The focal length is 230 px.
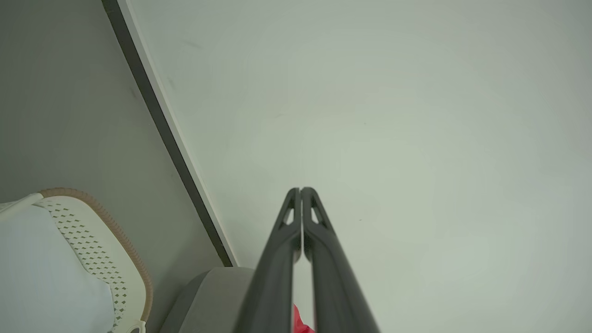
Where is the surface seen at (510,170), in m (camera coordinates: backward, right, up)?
(-0.663, 0.650, 0.018)

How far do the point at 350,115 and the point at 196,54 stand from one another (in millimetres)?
438

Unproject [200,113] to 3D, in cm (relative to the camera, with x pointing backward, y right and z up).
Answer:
(-65.6, -28.1, 18.5)

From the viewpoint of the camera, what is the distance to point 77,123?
0.458m

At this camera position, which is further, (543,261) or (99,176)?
(543,261)

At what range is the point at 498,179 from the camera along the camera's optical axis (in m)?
0.683

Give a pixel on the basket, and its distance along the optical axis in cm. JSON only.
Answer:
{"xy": [93, 245], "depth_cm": 38.9}

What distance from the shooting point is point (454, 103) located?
0.585m

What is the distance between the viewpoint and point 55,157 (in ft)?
1.348

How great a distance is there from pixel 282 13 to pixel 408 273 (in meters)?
1.030

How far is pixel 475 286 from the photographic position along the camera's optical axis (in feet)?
3.141

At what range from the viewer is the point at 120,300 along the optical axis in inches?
16.80

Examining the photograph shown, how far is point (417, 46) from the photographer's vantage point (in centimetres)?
52.6

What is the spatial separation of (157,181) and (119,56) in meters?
0.347

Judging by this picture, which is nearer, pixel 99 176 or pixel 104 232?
pixel 104 232

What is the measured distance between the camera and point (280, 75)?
58.7 centimetres

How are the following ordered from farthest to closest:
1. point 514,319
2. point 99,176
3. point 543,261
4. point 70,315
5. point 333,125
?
point 514,319, point 543,261, point 333,125, point 99,176, point 70,315

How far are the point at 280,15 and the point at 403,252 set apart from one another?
896mm
